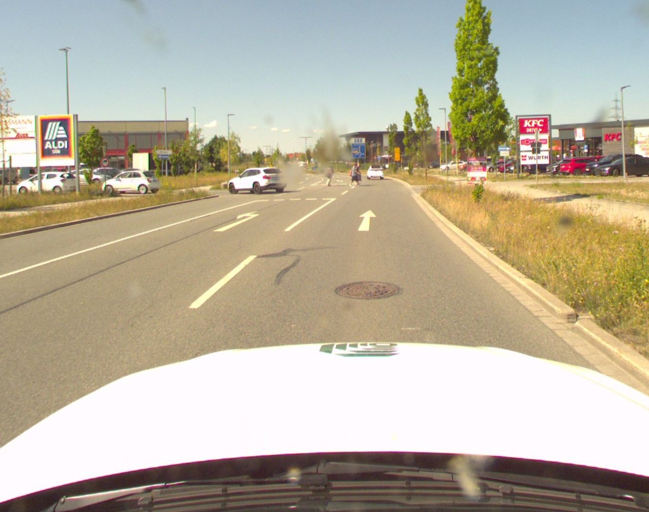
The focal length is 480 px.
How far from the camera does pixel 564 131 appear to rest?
242ft

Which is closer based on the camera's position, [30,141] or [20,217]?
[20,217]

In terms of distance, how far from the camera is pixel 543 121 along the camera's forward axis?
30.9 m

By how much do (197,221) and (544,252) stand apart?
1044cm

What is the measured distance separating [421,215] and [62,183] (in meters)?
26.8

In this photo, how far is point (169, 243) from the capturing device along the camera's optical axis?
387 inches

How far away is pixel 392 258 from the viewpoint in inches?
303

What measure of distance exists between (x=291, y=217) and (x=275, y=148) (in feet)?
205

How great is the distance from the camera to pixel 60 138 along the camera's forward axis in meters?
26.2

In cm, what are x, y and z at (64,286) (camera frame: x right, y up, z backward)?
(-338, -35, -663)

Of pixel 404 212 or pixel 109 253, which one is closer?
pixel 109 253

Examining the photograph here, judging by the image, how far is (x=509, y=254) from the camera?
7284 millimetres

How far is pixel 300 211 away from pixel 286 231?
4.55 m

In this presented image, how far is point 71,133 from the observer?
1027 inches

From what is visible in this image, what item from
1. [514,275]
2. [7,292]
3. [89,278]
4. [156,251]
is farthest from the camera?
[156,251]

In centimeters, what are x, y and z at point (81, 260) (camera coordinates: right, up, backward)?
(-412, -3, -857)

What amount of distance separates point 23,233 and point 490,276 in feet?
40.4

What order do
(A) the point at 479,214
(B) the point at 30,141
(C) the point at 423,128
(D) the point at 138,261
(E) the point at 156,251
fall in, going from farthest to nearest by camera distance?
1. (C) the point at 423,128
2. (B) the point at 30,141
3. (A) the point at 479,214
4. (E) the point at 156,251
5. (D) the point at 138,261

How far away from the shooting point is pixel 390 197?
21.6 meters

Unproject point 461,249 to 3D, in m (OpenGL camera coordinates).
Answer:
(2.40, 0.12, -8.31)

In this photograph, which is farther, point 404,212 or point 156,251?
point 404,212

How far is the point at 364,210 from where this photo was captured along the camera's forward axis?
1583 cm

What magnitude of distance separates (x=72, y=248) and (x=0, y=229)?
4.23 meters
